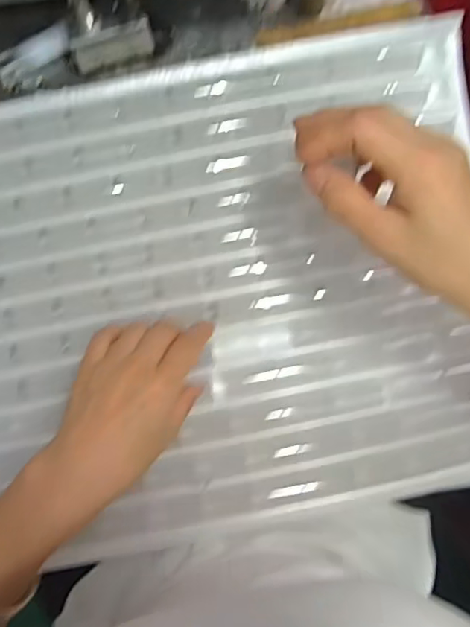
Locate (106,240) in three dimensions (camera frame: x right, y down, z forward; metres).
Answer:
(-0.096, -0.054, 0.413)

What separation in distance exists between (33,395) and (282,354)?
0.611 ft

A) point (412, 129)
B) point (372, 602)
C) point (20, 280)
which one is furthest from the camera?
point (20, 280)

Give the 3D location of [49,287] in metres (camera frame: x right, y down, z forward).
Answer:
(-0.138, -0.019, 0.411)

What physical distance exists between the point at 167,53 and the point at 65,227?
0.490ft

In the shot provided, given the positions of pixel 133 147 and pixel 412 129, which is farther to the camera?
pixel 133 147

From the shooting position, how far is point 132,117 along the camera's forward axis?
40.9 centimetres

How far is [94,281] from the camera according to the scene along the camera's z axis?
41.4 centimetres

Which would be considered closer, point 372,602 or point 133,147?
point 372,602

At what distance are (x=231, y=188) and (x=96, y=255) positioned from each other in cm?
11.1

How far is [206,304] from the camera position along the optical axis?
16.43 inches

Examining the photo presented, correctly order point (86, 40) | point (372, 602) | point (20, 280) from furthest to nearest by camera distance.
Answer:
1. point (20, 280)
2. point (86, 40)
3. point (372, 602)

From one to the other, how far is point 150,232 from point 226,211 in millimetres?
58

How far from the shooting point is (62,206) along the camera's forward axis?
1.349 ft

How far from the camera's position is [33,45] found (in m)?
0.399

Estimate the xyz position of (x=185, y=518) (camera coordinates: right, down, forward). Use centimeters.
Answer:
(-3.7, 15.1, 41.9)

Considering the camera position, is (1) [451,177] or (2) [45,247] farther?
(2) [45,247]

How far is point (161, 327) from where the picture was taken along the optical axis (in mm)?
378

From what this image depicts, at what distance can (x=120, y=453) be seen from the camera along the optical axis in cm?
33.1

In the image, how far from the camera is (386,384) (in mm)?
425

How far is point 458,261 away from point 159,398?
0.606 feet

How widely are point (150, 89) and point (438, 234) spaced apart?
243mm

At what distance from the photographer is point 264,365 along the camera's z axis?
425mm
